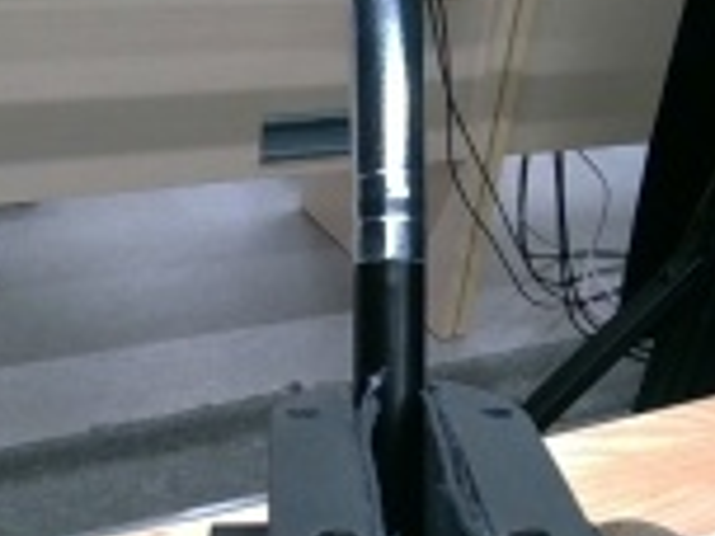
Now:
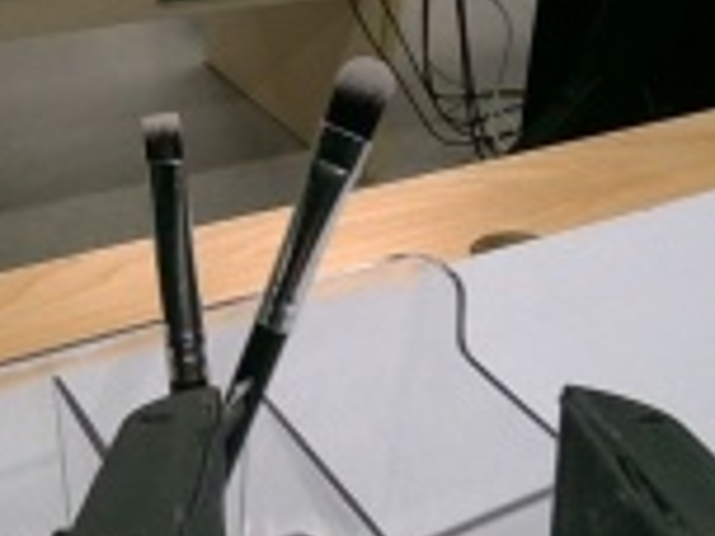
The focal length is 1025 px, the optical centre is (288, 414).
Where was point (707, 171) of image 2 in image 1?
out of view
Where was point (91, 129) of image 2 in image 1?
[185, 271]
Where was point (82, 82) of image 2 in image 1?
[179, 223]
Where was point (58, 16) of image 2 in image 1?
[162, 174]
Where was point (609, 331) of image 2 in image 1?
out of view
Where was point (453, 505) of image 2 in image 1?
out of view
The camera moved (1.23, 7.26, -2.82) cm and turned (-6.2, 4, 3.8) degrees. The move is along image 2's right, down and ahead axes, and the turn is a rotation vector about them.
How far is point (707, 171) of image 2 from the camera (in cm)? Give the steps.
Match in image 1: out of view, so can't triangulate
Depth by eye ≈ 53.7 cm
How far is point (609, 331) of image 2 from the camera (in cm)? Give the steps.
Match in image 1: out of view, so can't triangulate
Depth by eye ≈ 38.1 cm
